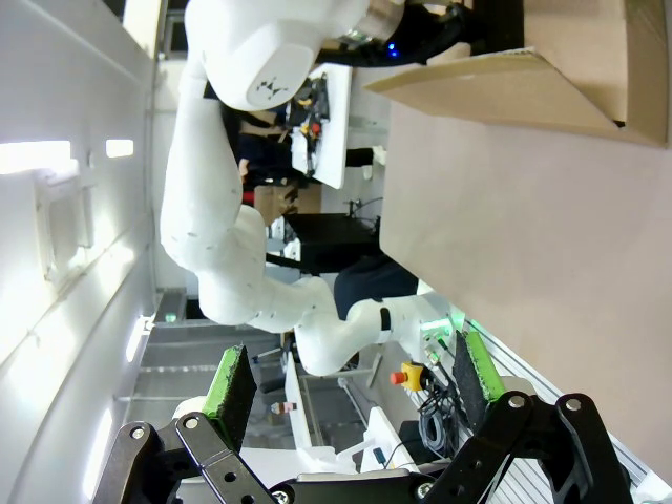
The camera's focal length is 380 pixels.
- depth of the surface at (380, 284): 2.2 m
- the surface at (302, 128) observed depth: 1.9 m
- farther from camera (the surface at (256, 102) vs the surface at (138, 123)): The surface at (138, 123)
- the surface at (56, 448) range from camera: 2.0 m
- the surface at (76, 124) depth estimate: 2.8 m
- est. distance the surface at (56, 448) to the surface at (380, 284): 2.7 m
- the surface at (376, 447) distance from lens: 1.1 m
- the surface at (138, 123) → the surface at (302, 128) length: 4.3 m
